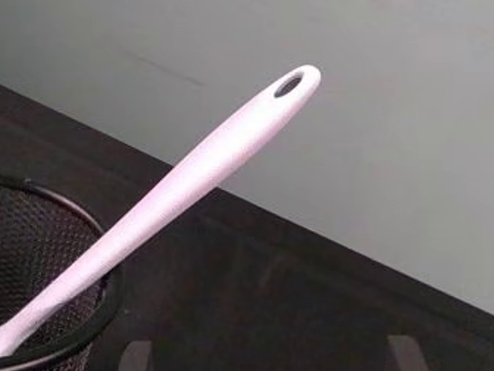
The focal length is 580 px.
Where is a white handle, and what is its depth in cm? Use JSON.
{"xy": [233, 143], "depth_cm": 17.4}
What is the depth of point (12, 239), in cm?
21.3
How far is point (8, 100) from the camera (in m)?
0.45
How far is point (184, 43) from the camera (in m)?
0.74
